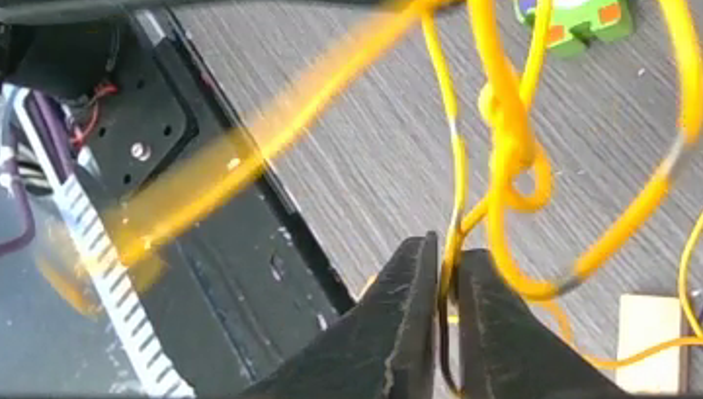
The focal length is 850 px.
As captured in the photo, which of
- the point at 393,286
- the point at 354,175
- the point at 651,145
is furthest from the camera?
the point at 354,175

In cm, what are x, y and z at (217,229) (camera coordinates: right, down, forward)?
(-7.1, 1.6, 47.5)

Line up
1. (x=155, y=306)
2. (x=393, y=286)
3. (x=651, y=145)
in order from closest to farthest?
(x=393, y=286) < (x=651, y=145) < (x=155, y=306)

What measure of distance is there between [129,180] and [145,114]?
0.040 m

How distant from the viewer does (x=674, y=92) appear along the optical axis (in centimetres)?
33.5

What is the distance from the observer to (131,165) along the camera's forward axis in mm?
514

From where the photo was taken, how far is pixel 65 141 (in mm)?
562

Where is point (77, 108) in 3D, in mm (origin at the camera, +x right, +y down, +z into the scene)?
(-167, -57, 546)

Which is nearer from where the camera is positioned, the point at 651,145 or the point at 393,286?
the point at 393,286

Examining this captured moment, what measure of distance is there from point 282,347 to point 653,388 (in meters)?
0.195

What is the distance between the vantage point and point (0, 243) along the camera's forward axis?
59.0 centimetres

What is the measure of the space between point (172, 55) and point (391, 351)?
445mm

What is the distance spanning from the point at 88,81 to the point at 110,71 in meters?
0.014

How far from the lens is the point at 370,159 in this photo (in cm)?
42.3

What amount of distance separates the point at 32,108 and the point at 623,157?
0.407 metres

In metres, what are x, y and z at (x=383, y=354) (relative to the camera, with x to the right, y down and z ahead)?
(0.004, 0.017, 0.093)

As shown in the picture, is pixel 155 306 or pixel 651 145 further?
pixel 155 306

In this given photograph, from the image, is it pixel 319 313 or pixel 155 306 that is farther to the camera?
pixel 155 306

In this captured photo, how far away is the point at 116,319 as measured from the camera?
0.511 metres

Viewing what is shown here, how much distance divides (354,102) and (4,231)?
28.6 cm

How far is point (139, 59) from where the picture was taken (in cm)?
51.9

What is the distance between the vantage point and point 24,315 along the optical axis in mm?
565

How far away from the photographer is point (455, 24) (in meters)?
0.403
